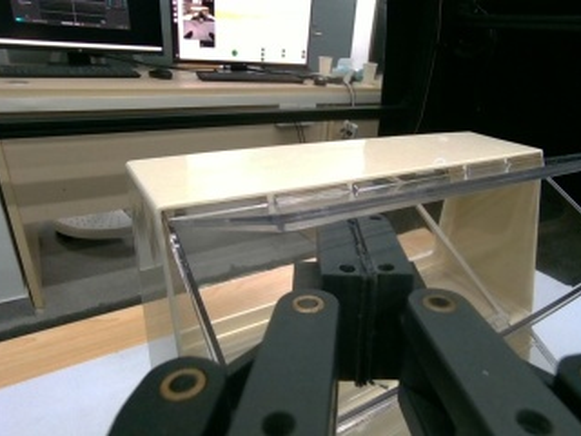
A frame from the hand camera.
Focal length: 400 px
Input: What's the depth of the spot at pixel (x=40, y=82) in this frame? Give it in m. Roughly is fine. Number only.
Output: 1.2
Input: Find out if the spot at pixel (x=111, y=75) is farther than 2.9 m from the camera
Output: no
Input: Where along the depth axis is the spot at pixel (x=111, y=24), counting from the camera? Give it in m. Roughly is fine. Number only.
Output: 1.4
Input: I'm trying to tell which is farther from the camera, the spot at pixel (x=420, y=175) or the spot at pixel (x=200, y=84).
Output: spot at pixel (x=200, y=84)
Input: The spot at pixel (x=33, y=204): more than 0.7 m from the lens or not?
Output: yes
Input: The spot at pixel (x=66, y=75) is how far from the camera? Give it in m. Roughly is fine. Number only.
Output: 1.3
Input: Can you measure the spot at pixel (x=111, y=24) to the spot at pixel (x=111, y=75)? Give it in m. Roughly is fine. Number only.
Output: 0.2
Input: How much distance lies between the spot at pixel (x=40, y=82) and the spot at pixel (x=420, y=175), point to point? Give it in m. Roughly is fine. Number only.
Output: 1.3
